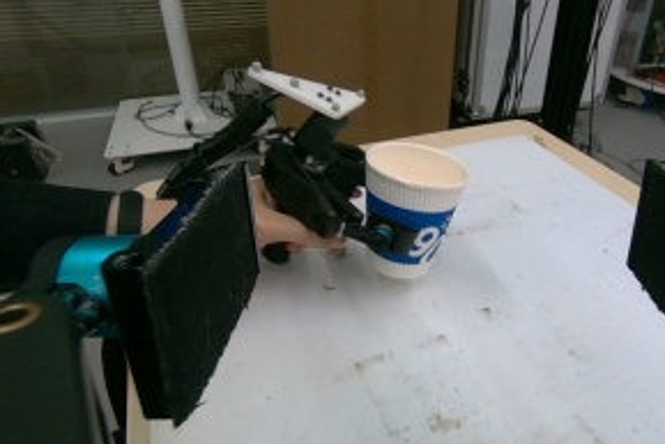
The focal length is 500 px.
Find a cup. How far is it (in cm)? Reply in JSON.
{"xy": [403, 210], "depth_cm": 37.3}
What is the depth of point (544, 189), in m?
0.60
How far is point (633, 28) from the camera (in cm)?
303.6
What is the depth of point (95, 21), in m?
2.11
